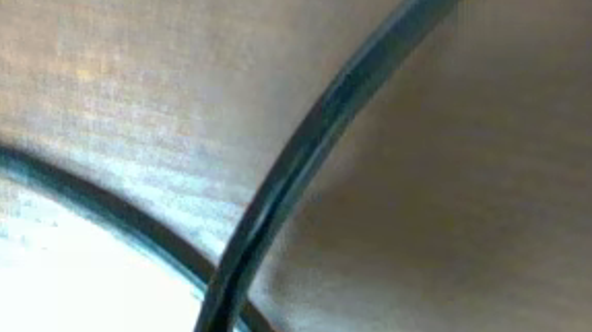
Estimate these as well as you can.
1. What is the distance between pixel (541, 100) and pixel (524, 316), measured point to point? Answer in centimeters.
~3.9 cm
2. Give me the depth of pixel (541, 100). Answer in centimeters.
Maybe 12.9 cm.
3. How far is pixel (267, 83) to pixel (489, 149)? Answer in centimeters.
They're about 4.3 cm apart.
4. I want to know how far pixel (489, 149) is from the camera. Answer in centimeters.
Approximately 13.0 cm.
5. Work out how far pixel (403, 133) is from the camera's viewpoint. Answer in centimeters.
13.1 cm, roughly.
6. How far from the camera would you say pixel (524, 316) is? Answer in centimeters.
The camera is 13.0 cm from pixel (524, 316).
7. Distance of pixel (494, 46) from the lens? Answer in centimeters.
12.9 cm, roughly.
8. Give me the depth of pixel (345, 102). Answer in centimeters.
The depth is 13.1 cm.
